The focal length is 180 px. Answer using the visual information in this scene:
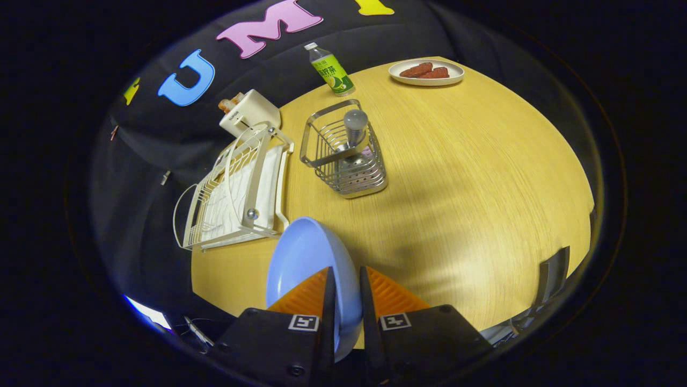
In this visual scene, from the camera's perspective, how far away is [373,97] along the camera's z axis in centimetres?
33.7

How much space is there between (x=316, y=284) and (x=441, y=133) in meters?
0.264

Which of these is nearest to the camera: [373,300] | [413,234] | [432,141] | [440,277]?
[373,300]

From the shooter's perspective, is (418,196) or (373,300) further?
(418,196)

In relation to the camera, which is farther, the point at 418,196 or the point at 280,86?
the point at 280,86

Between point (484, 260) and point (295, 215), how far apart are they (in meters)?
0.266

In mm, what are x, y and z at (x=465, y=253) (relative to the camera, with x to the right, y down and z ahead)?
(117, 61, 140)

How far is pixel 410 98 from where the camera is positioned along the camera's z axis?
28.5cm

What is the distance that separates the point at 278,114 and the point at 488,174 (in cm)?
58.1

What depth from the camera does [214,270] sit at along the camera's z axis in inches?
12.68

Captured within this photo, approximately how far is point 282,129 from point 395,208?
43.6 cm

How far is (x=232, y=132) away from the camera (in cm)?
38.1

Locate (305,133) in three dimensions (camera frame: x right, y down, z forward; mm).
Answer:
(-49, -87, 183)

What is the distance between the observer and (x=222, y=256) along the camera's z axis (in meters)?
0.323

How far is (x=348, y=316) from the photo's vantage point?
0.080 meters

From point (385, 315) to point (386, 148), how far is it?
242 millimetres

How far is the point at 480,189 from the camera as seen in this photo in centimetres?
15.9

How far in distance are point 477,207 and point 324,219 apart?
19.4cm

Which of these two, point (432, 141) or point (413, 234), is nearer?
point (413, 234)

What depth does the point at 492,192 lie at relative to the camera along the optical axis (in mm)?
150

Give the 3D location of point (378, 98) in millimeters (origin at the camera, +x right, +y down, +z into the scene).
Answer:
(67, -259, 326)

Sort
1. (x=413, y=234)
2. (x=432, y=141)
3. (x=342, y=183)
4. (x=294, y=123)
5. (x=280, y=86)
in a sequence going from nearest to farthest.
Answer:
(x=413, y=234)
(x=342, y=183)
(x=432, y=141)
(x=294, y=123)
(x=280, y=86)

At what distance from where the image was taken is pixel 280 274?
21.0 centimetres
